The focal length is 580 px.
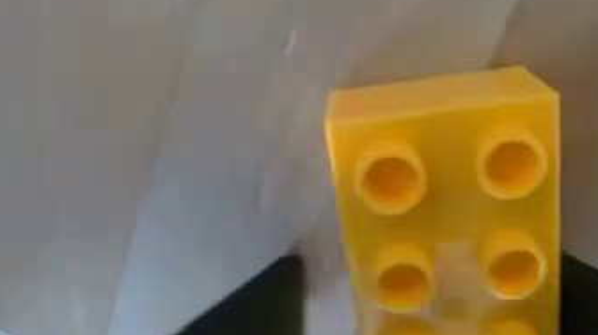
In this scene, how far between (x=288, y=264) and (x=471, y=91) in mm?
43

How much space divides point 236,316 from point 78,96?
0.04 meters

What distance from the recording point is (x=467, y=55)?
0.295 feet

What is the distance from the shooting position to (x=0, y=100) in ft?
0.32

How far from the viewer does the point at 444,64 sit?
0.09 m

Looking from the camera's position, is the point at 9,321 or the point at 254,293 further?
the point at 9,321

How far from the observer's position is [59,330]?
0.11m

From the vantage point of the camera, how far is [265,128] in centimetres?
9.6

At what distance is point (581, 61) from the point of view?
0.291 ft

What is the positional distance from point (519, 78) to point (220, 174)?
0.05 meters

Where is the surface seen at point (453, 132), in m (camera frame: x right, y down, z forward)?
(0.021, -0.005, 0.076)

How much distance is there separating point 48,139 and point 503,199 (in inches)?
2.89

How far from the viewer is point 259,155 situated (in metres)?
0.10

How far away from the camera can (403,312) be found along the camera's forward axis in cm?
8.5

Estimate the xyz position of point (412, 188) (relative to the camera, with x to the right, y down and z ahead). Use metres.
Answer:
(0.016, 0.003, 0.077)

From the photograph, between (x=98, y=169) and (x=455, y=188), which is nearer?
(x=455, y=188)

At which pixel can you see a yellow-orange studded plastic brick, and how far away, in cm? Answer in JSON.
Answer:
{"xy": [456, 264], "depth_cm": 8.2}

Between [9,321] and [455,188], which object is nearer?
[455,188]
